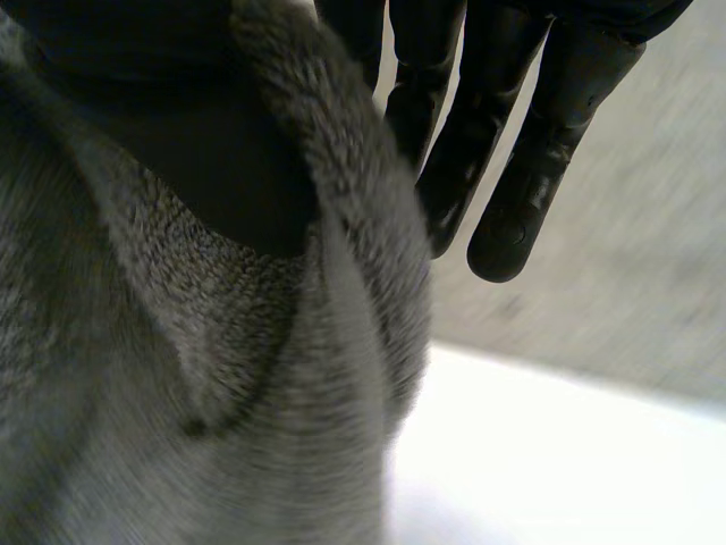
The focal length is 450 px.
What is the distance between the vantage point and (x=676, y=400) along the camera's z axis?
0.531m

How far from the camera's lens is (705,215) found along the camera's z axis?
1.627 ft

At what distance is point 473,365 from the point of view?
56.8 centimetres

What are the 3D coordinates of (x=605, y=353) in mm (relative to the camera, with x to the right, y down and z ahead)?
(306, 106, 553)

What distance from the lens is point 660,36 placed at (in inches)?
19.16

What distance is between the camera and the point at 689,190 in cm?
49.8

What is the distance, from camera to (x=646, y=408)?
0.507 m

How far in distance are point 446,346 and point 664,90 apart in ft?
1.304

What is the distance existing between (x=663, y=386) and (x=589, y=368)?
8.3 cm

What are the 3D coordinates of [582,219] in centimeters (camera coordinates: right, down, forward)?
(27.1, -6.0, 54.0)

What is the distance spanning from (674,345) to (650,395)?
6.7 cm

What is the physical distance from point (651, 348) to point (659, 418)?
8.6 centimetres

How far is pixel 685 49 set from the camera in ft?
1.578

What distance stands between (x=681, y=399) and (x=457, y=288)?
0.294m

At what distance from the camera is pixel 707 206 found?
1.621 ft

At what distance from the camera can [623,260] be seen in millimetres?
531

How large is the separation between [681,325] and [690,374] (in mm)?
60

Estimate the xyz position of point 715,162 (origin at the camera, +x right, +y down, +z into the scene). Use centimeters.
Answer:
(39.2, -11.6, 48.7)
